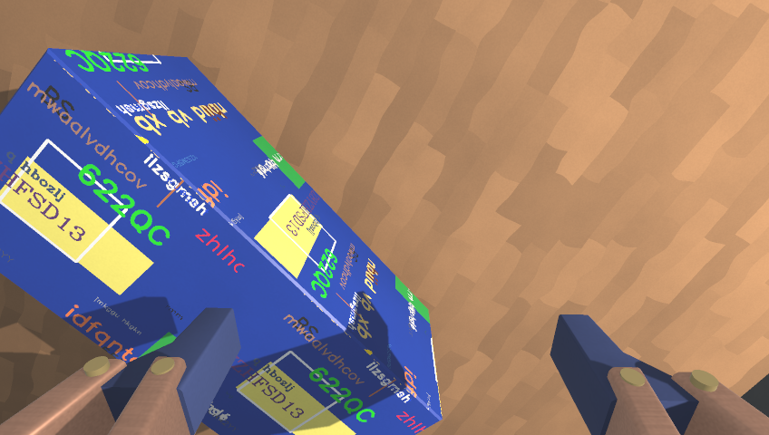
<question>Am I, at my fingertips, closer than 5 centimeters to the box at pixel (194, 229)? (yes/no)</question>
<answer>no</answer>
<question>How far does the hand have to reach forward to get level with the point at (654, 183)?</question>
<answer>Along the tool axis, the point at (654, 183) sits beyond the tool tip by 9.7 centimeters.</answer>
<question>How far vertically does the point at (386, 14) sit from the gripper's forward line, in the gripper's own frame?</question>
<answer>The gripper's vertical error to the point at (386, 14), expressed in its own frame, is 8.9 centimeters up.</answer>
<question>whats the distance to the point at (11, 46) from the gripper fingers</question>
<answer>Right now, the point at (11, 46) is 21.9 centimeters from the gripper tips.</answer>
